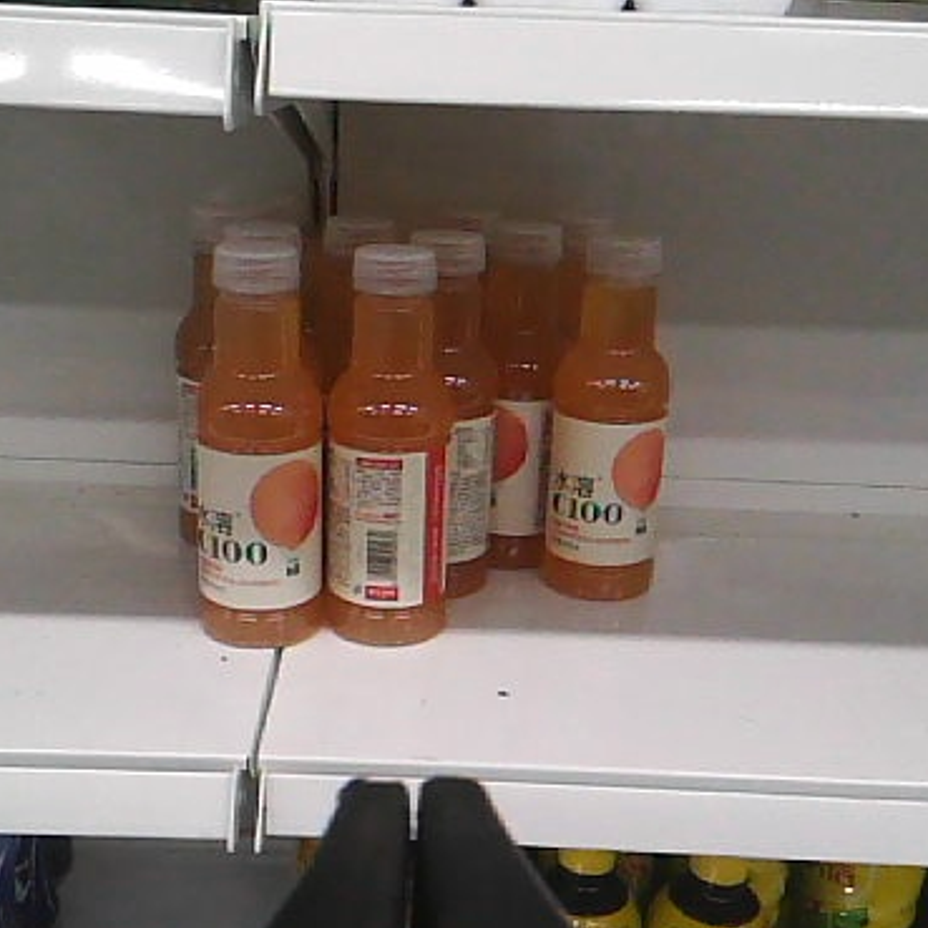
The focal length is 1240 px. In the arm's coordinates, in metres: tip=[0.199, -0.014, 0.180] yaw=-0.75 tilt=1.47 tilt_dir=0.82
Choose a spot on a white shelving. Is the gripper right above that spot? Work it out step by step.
White shelving: at (325, 51)
Where the gripper would land: below the image
Error right in the image ≈ -0.029 m
Error up in the image ≈ 0.353 m
Image right, in the arm's axes = (cos(yaw), sin(yaw)) = (cos(-0.75), sin(-0.75)) = (0.732, -0.682)
Image up, in the arm's axes = (-sin(yaw), cos(yaw)) = (0.682, 0.732)
Move = error right * image right + error up * image up = -0.029 * (0.732, -0.682) + 0.353 * (0.682, 0.732) = (0.220, 0.278) m
New position = tip + move = (0.199, -0.014) + (0.220, 0.278) = (0.419, 0.264) m
Distance to move = sqrt(0.220^2 + 0.278^2) = 0.355 m
Lined up (within 0.02 m)? 0.355 >= 0.02, so no
